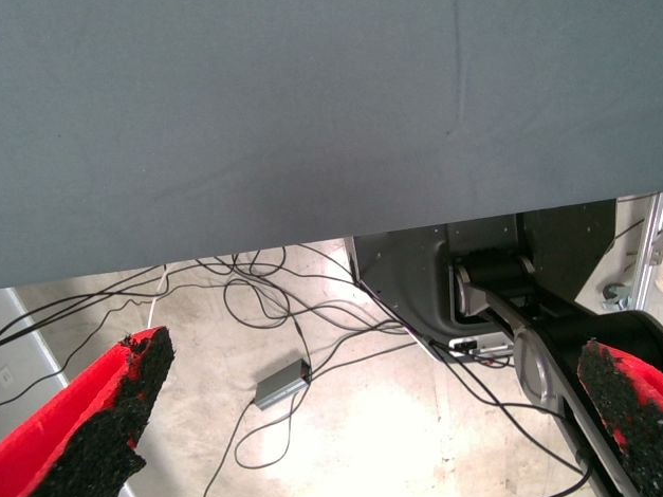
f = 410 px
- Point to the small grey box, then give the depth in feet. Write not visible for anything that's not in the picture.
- <282, 385>, 4ft
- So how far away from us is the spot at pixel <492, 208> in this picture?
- Approx. 1ft.
